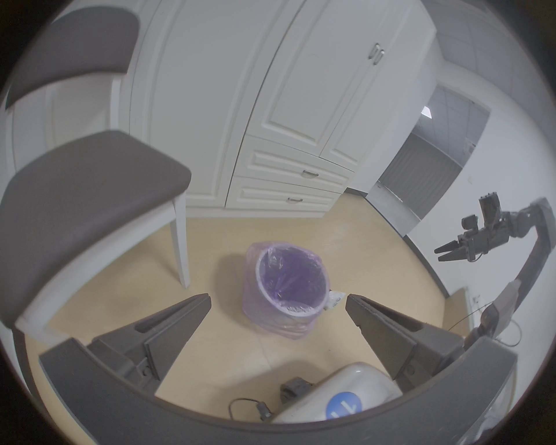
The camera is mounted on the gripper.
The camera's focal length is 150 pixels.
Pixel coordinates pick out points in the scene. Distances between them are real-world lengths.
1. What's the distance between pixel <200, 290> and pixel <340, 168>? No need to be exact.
951 mm
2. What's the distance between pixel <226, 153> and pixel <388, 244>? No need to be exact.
1810 mm
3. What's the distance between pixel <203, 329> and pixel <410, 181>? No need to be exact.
6580 mm
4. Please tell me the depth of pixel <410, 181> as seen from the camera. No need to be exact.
4213 mm
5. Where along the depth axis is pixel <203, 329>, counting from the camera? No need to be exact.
389 mm
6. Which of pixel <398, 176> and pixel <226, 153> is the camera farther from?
pixel <398, 176>
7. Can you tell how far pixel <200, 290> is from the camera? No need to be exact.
479 mm
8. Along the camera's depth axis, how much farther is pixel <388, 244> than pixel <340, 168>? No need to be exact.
623 mm
